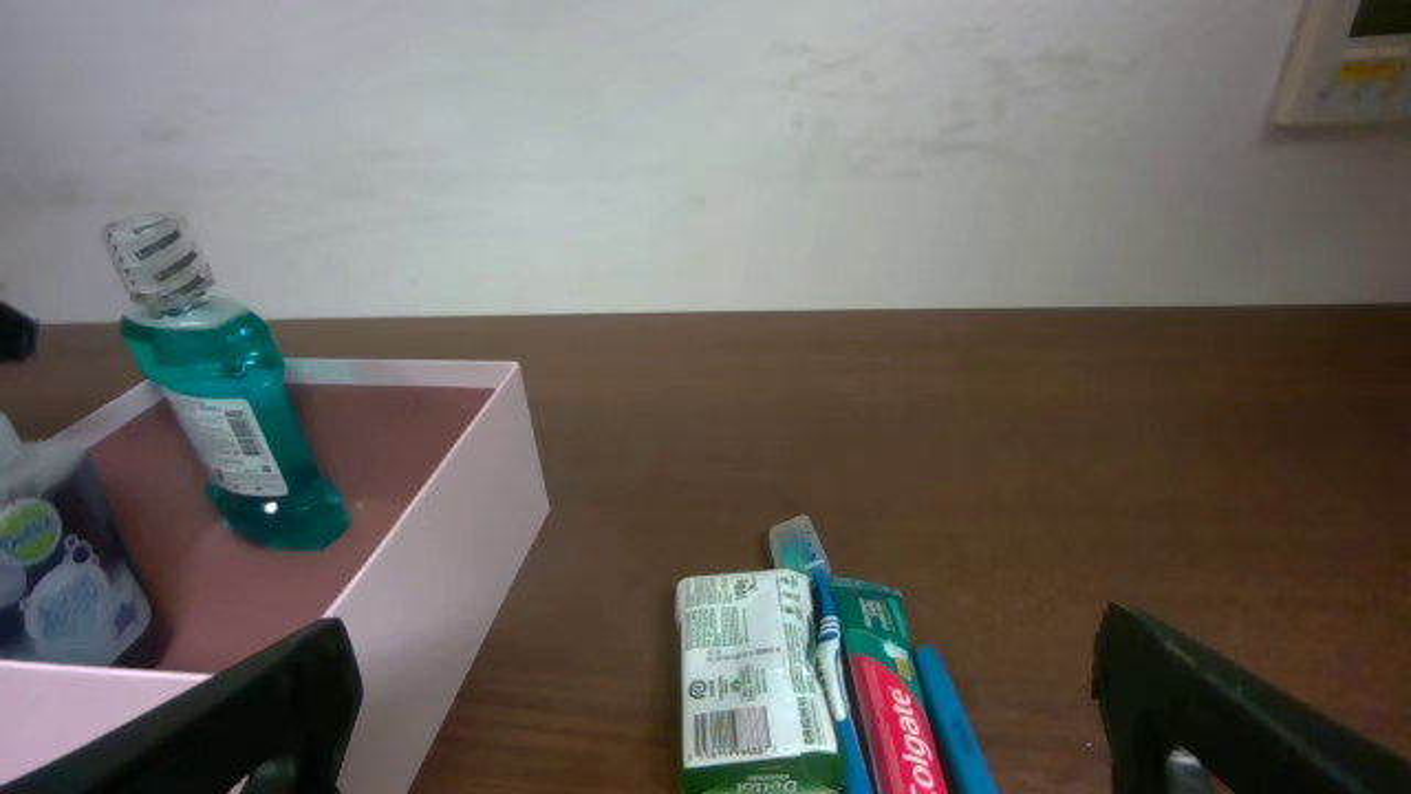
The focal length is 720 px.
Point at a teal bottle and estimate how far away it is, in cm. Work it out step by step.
Pixel: (203, 345)
Opposite edges: (134, 218), (313, 548)
Apparent size = √((313 - 134)² + (548 - 218)²) = 375 px
Real size ≈ 17.7 cm
Distance from the camera = focal length × real size / apparent size = 720 × 17.7 / 375 = 34.0 cm
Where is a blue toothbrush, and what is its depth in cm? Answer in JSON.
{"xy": [796, 548], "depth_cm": 34.4}
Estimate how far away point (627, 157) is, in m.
0.578
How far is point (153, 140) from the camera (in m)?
0.614
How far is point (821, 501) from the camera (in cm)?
39.6
